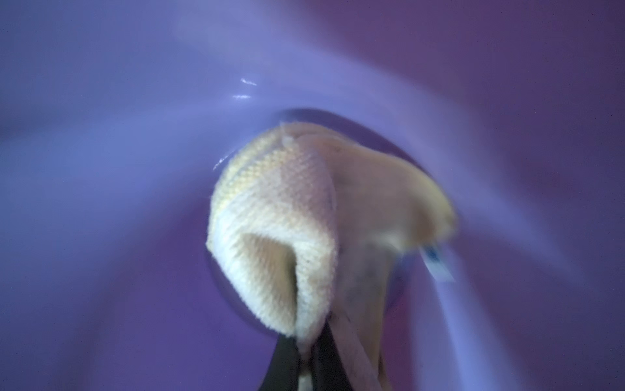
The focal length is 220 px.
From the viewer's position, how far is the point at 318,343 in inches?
2.82

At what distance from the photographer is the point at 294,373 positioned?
0.061 metres

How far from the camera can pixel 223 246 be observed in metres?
0.072

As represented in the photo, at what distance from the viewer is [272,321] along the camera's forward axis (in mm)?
77
